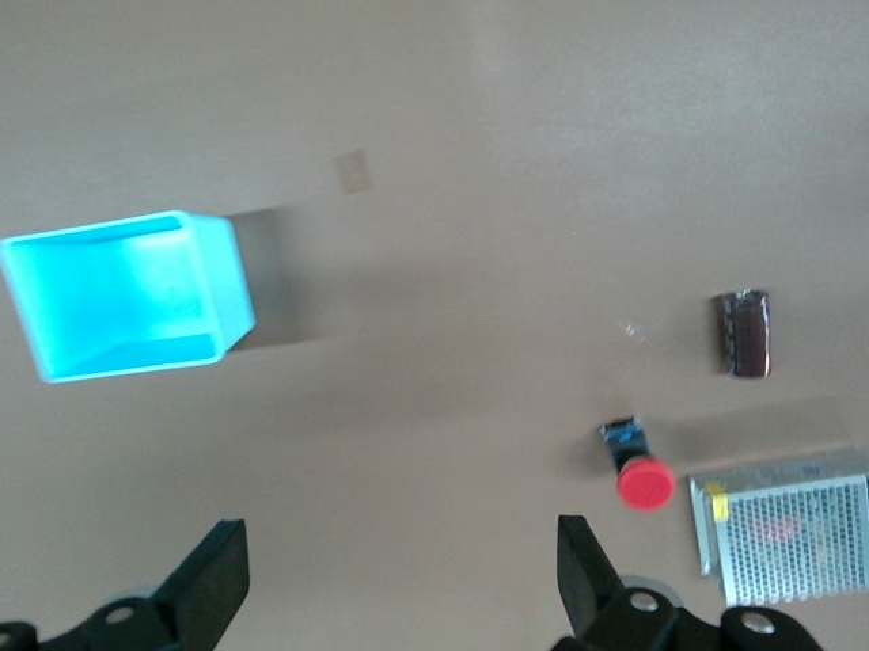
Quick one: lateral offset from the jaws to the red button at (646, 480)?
6.0 in to the right.
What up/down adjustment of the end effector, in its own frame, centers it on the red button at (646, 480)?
2.2 in down.
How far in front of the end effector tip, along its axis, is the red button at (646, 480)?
7.4 in.
